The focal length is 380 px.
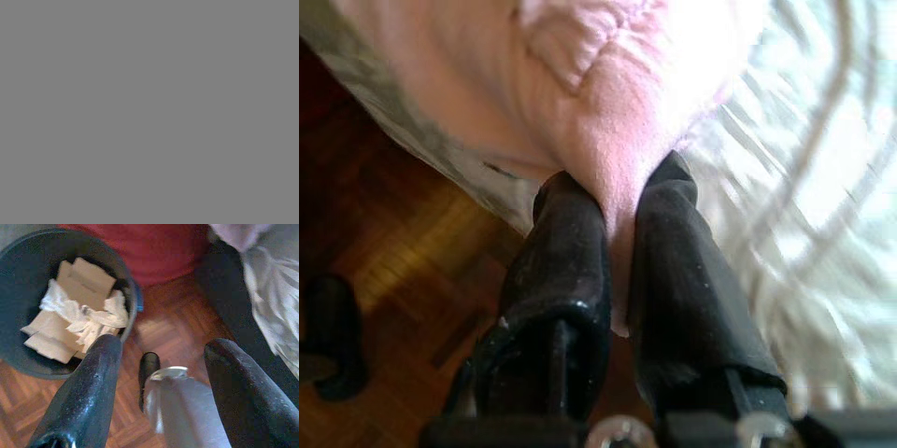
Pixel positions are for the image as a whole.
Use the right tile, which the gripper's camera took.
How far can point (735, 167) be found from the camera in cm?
26.8

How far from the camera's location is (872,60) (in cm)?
28.8

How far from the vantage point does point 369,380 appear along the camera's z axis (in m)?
0.656

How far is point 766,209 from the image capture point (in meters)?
0.273

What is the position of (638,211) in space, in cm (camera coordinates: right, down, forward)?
(0.7, -0.2, 6.7)

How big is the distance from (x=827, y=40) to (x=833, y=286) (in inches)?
7.44

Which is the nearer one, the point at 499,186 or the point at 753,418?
the point at 753,418

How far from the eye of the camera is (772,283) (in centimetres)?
27.7

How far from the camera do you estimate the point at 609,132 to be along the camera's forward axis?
67 mm

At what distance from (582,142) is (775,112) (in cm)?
25.6

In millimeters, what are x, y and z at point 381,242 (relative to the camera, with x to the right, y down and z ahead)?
(-424, 44, 735)

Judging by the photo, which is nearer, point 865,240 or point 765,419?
point 765,419

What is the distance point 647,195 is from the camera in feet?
0.219

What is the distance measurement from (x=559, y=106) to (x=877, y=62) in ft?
1.084

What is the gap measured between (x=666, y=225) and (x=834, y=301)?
284 millimetres

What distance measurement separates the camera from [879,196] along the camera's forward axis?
28.8cm

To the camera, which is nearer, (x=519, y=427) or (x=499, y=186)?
(x=519, y=427)
